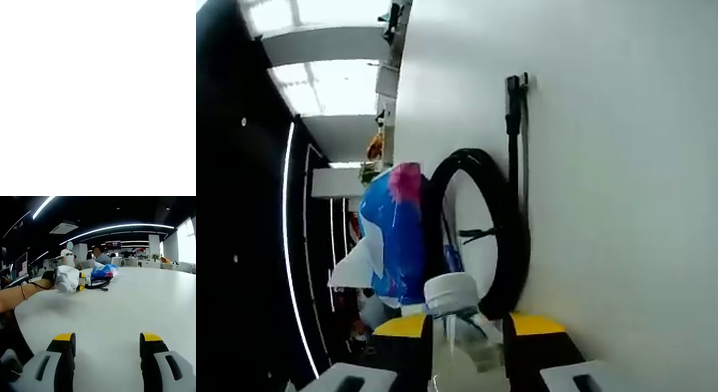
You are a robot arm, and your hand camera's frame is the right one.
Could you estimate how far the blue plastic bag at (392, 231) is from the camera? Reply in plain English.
The estimated depth of the blue plastic bag at (392, 231) from the camera is 204 millimeters.
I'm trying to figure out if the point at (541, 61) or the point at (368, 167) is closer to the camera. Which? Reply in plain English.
Comparing how far the point at (541, 61) and the point at (368, 167) are from the camera, the nearer is the point at (541, 61).
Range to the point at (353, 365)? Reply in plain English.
The depth of the point at (353, 365) is 57 millimeters.
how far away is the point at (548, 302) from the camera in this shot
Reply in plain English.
The point at (548, 302) has a depth from the camera of 93 millimeters.
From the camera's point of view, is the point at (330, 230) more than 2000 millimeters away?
Yes
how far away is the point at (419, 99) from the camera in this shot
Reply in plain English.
The estimated depth of the point at (419, 99) from the camera is 402 millimeters.
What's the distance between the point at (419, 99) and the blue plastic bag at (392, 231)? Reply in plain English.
Between the point at (419, 99) and the blue plastic bag at (392, 231), the distance is 292 millimeters.
